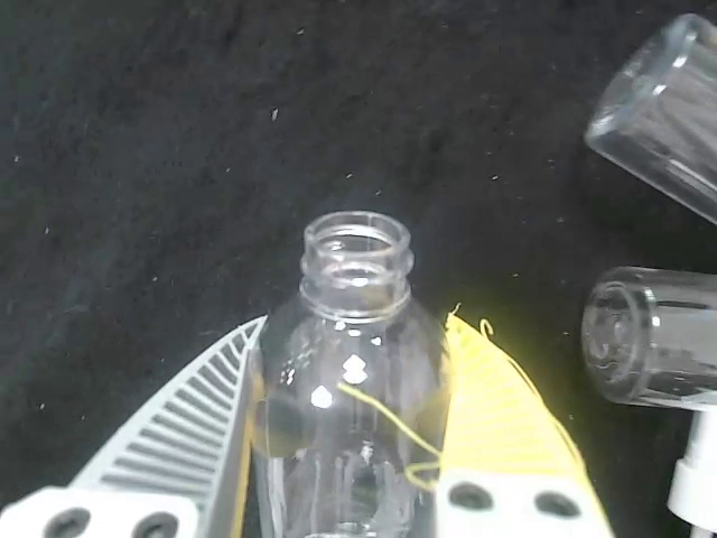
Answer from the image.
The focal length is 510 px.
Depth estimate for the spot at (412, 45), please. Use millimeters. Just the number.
173
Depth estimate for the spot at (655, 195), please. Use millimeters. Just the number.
172
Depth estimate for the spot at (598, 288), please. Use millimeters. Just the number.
169
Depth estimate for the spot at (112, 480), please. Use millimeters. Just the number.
80
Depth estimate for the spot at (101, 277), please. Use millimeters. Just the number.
187
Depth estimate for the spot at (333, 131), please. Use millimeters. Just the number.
177
